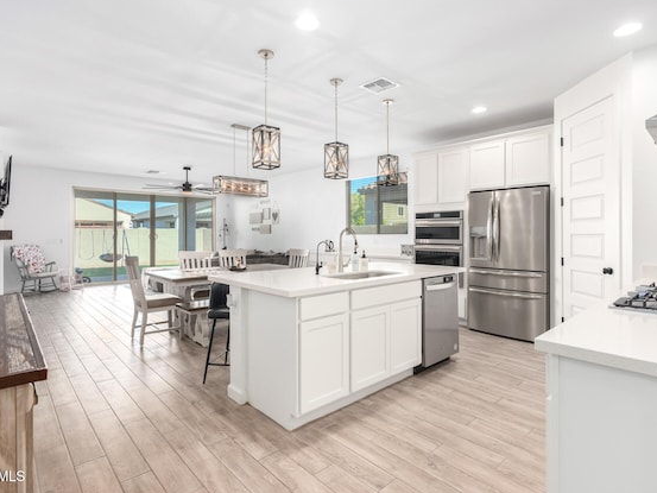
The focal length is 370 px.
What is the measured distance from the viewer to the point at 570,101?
3590mm

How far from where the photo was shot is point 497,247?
14.4 feet

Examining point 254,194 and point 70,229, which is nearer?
point 254,194

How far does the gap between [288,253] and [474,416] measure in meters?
5.08

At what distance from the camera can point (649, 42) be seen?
2.79 meters

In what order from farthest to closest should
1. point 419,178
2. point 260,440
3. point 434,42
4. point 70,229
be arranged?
point 70,229 → point 419,178 → point 434,42 → point 260,440

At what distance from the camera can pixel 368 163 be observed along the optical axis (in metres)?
6.72

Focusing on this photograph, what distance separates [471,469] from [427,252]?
342 cm

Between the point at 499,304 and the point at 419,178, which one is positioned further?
the point at 419,178

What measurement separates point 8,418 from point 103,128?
4.72 metres

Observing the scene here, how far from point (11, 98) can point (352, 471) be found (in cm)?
468

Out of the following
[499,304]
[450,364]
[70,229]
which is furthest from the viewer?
[70,229]

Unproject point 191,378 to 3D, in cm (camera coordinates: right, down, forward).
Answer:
(-116, 112, 309)

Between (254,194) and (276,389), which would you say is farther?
(254,194)

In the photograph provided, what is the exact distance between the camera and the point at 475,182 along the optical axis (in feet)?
15.3

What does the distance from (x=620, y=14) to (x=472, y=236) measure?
263 cm

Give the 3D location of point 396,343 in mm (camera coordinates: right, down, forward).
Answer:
(542, 783, 2955)

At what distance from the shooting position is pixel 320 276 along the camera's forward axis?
293 centimetres

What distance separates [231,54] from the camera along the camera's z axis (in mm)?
2865

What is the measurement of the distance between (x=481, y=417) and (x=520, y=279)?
2.24 meters

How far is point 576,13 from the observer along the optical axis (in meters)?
2.41

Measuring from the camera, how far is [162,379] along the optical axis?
3.06 meters

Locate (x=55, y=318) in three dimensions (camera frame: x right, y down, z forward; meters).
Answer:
(-3.95, 1.05, 5.20)
